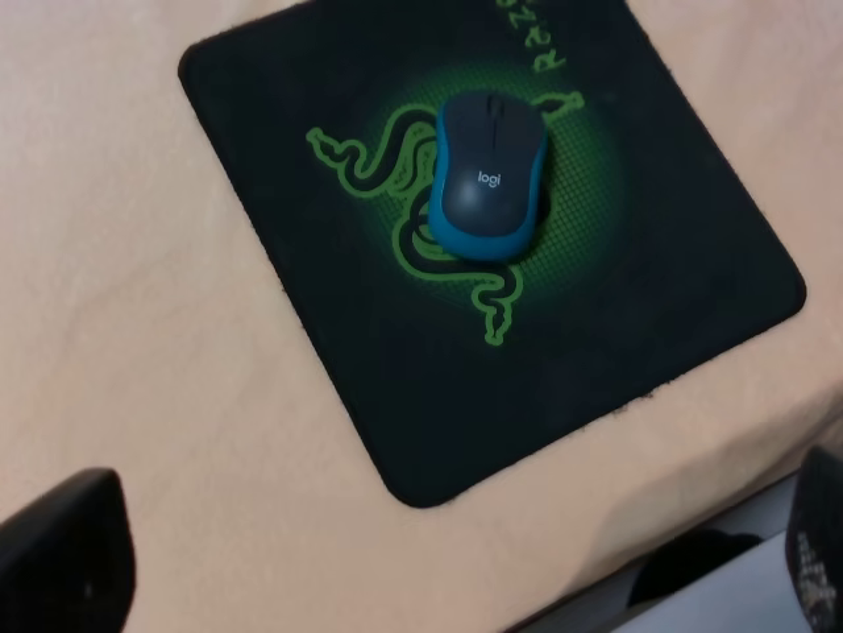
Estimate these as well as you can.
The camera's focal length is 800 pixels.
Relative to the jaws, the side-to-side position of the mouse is 3 centimetres to the right.
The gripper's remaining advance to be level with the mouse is 30 centimetres.
